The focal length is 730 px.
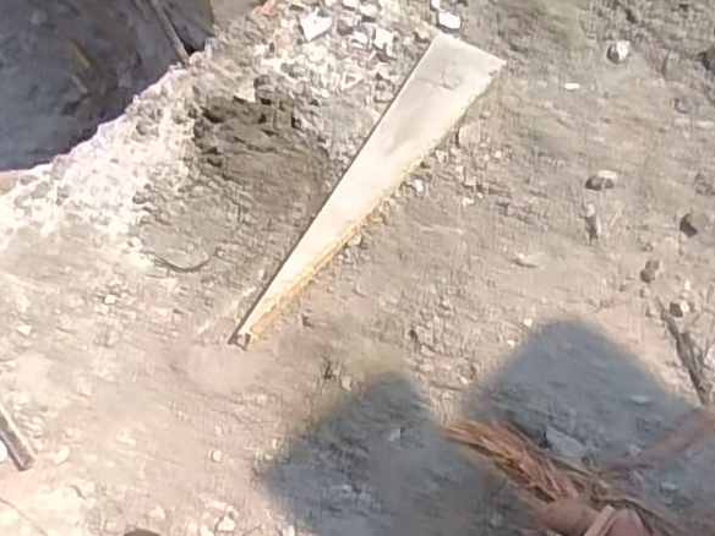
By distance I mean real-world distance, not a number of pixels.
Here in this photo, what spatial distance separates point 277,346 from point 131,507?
5.55 inches

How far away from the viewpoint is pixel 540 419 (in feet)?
1.606

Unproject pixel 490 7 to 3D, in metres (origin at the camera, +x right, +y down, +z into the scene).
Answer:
(0.121, -0.236, 0.666)

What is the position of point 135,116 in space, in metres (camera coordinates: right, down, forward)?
(-0.190, -0.129, 0.627)

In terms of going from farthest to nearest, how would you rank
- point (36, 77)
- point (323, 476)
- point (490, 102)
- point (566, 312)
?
point (36, 77)
point (490, 102)
point (566, 312)
point (323, 476)

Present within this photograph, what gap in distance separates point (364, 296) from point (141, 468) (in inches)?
7.58

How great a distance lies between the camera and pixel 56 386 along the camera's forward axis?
51.6 cm

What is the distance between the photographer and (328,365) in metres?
0.500

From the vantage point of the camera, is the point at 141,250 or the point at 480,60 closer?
the point at 141,250

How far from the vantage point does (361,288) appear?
544 mm

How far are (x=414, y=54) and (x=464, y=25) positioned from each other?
0.058 meters

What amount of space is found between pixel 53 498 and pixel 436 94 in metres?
0.413

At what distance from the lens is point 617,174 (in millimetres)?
583

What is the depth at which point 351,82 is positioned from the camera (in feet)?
2.071

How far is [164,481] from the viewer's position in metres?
0.481

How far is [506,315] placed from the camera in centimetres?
53.0

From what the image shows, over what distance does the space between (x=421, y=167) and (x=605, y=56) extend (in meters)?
0.202

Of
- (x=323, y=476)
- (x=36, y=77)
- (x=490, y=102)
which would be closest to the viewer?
(x=323, y=476)

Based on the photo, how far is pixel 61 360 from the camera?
0.524m

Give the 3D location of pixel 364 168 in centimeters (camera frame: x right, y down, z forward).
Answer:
(0.5, -7.7, 56.9)

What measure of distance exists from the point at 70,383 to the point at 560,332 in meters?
0.349

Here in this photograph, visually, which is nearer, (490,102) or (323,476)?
(323,476)

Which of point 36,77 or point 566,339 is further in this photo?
point 36,77
